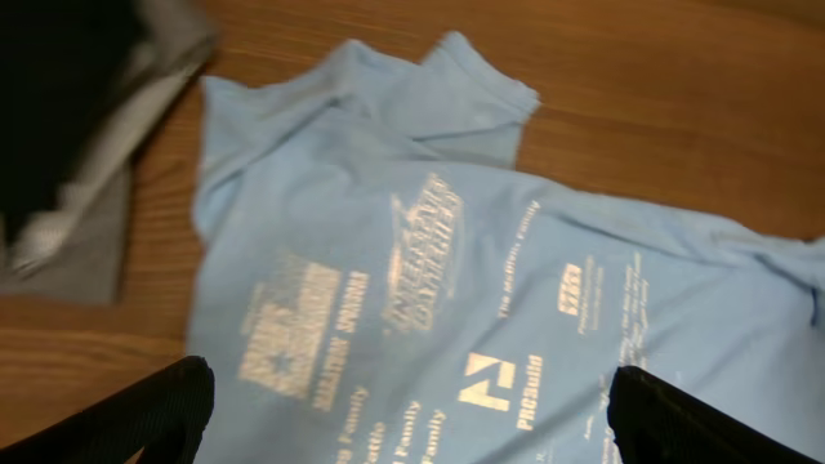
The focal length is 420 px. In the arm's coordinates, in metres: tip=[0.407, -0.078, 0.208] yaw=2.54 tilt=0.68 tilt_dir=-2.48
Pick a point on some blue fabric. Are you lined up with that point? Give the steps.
Blue fabric: at (436, 290)
Going straight down, the gripper lands at: (339, 332)
Offset right in the picture ≈ 0.072 m
Offset up in the picture ≈ 0.031 m
Picture right, in the arm's axes = (cos(yaw), sin(yaw)) = (cos(2.54), sin(2.54)) = (-0.824, 0.566)
Picture up, in the arm's axes = (-sin(yaw), cos(yaw)) = (-0.566, -0.824)
Move = offset right * picture right + offset up * picture up = 0.072 * (-0.824, 0.566) + 0.031 * (-0.566, -0.824) = (-0.077, 0.015) m
Goal = tip + move = (0.407, -0.078) + (-0.077, 0.015) = (0.330, -0.063) m
Distance to move = sqrt((-0.077)^2 + 0.015^2) = 0.078 m
Lined up (within 0.02 m)? 0.078 >= 0.02, so no
